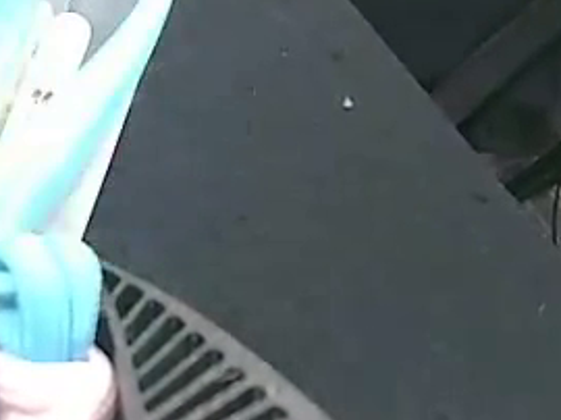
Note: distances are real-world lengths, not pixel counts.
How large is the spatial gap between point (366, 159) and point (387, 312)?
0.079 meters

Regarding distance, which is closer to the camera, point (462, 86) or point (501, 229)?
point (501, 229)

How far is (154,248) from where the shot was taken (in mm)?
397

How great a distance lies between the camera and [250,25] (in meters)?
0.482

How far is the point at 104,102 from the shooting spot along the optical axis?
147 mm

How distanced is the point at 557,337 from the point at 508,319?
2.6 centimetres

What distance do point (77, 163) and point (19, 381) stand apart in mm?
48

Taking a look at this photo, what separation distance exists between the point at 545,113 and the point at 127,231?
1.896 feet

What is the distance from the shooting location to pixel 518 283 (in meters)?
0.478

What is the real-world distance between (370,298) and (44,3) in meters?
0.301

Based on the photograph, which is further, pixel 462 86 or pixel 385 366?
pixel 462 86

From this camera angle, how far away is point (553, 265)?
49.4 centimetres

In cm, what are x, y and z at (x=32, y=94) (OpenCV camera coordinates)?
(-4.0, -1.9, 14.9)

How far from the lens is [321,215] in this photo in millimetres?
445

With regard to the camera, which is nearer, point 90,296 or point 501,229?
point 90,296

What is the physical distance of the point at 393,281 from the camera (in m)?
0.446

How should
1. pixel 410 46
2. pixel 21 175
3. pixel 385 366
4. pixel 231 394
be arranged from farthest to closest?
1. pixel 410 46
2. pixel 385 366
3. pixel 21 175
4. pixel 231 394

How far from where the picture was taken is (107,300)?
118 mm

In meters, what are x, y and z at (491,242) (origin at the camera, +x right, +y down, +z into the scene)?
(0.099, 0.014, 0.483)

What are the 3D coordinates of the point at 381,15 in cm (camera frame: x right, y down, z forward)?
(8.8, -17.1, 84.5)

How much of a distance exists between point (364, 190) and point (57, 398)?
1.198 ft

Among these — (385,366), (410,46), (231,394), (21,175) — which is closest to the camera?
(231,394)

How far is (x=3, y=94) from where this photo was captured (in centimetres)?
14.7
